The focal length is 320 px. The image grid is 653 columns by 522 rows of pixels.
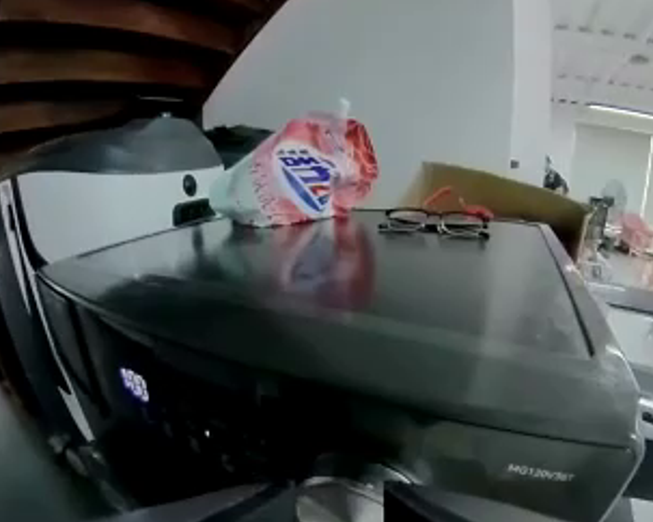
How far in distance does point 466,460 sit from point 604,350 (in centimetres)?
9.5

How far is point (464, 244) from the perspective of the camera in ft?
1.14

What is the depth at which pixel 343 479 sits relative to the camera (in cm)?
11.1

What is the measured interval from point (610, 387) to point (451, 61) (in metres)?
1.57

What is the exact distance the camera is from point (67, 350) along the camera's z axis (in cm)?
29.9

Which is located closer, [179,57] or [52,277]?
[52,277]

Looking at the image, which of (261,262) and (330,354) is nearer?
(330,354)

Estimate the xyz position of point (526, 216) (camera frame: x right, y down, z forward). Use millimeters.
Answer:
(647, -163, 969)

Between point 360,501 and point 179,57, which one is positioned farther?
point 179,57

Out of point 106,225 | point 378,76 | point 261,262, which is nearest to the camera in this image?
point 261,262

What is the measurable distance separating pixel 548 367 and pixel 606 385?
26 mm

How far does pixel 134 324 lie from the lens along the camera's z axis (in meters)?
0.19

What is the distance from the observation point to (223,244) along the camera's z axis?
38.8 cm

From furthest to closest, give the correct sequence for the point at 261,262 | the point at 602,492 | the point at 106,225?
the point at 106,225
the point at 261,262
the point at 602,492

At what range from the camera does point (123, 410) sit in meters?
0.23

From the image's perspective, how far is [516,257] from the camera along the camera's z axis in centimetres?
29.5

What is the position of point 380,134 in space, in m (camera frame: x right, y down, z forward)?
(0.252, -0.606, 1.530)

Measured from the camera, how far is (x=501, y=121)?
4.196 ft

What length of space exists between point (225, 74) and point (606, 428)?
2191 millimetres

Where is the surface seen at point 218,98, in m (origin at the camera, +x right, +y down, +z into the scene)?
(-0.641, -0.998, 1.876)

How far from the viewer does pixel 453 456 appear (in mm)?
103

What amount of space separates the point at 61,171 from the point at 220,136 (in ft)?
2.39

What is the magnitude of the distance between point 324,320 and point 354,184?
16.27 inches
